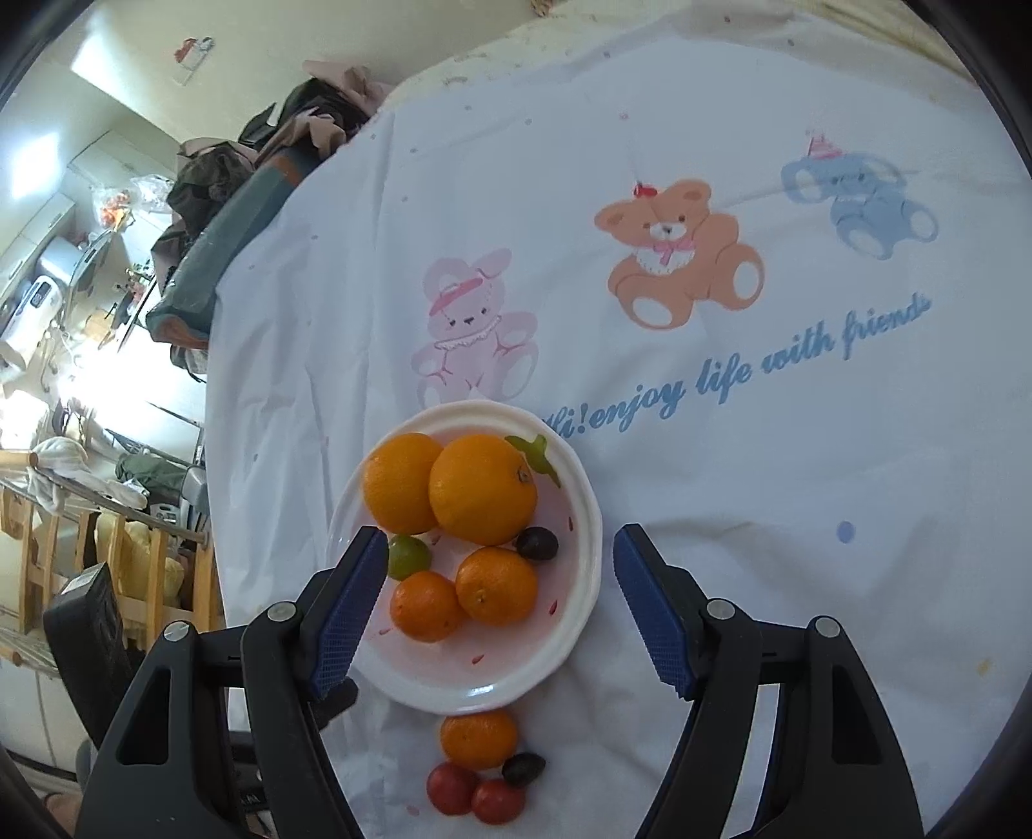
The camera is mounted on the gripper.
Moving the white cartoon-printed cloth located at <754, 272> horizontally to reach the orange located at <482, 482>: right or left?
left

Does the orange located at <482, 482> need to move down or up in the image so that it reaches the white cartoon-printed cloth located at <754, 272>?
up

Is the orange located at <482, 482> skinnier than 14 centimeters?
yep

